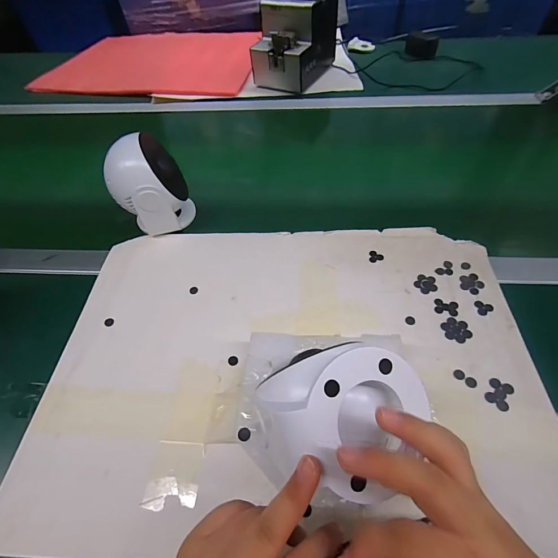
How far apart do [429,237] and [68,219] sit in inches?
81.22

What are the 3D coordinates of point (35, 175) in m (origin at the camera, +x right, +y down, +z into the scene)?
(-1.262, -0.541, 1.655)

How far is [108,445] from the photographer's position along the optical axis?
30.4 cm

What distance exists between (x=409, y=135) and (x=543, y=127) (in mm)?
363

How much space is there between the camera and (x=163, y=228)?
445 mm

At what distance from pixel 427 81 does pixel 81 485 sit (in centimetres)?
90.4

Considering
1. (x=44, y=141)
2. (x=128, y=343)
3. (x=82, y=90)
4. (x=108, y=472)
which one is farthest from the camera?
(x=44, y=141)

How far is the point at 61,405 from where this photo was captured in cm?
32.4

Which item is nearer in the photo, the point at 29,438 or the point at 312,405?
the point at 312,405

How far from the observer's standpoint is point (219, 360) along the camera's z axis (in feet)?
1.118

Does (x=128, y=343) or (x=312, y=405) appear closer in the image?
(x=312, y=405)

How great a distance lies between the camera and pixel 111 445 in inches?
11.92

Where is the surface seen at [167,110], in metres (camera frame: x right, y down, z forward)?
(-0.256, -0.390, 0.730)

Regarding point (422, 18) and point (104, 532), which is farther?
point (422, 18)

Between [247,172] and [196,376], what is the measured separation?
1.056 metres

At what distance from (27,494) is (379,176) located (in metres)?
1.157

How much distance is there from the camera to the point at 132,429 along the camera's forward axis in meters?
0.310

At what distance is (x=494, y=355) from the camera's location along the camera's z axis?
1.071ft

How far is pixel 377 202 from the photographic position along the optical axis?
3.759ft

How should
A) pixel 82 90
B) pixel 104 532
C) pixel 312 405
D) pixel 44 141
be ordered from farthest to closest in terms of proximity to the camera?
pixel 44 141, pixel 82 90, pixel 104 532, pixel 312 405

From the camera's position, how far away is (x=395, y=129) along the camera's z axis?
1.038 metres

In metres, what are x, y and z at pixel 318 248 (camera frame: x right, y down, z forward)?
(0.053, -0.041, 0.422)

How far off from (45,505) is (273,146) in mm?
1158
